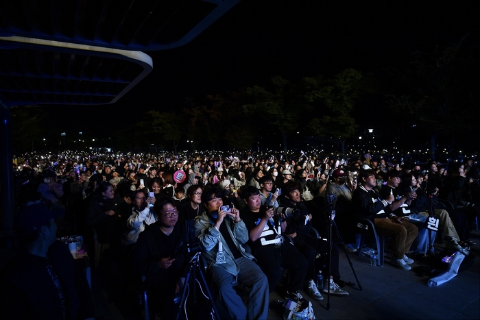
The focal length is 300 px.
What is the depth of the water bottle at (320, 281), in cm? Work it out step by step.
Edges: (320, 269), (320, 290)
True span ~ 30.6 cm
Span in pixels = 290 - 269 = 21 px
Depth = focal length * true span / span in pixels = 300 * 30.6 / 21 = 437.1 cm
